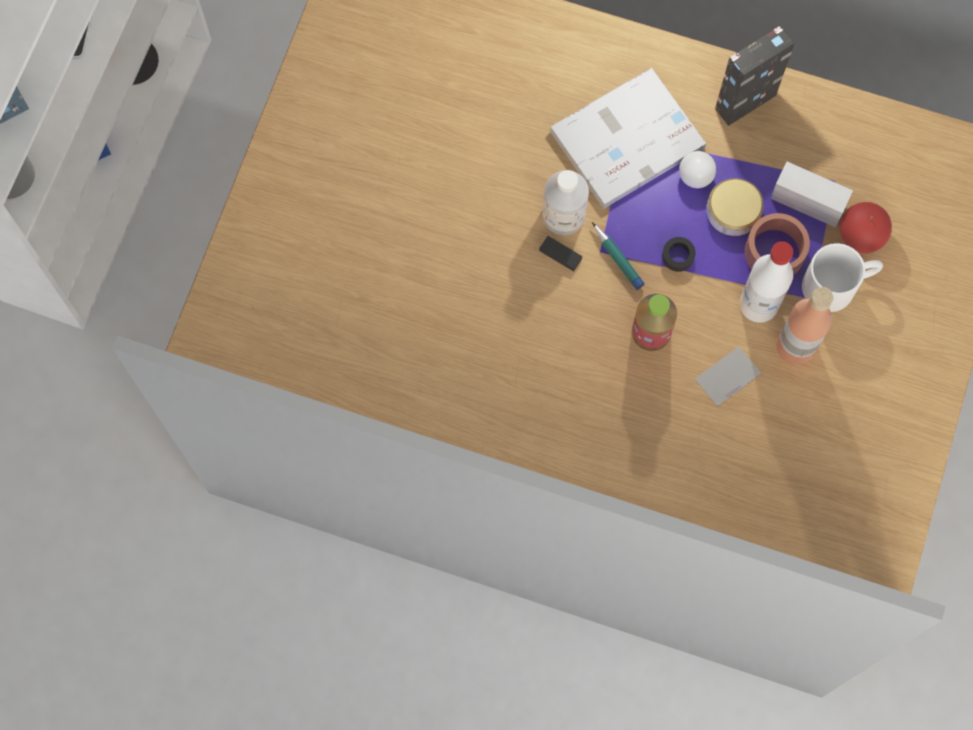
In this image, the depth of the bottle at (653, 322) is roughly 8.8 ft.
Checking the point at (786, 165) against the point at (656, 21), the one with less depth is the point at (786, 165).
Between the point at (662, 168) and the point at (627, 11), the lens is nearest to the point at (662, 168).
The point at (782, 32) lies at roughly 8.9 ft from the camera.
Seen from the camera, the point at (895, 439) lies at a depth of 9.0 ft.
Between the bottle at (653, 322) and the point at (786, 165), the distance is 1.1 ft.
The z-distance from the camera to the point at (248, 36) is 12.1 ft.
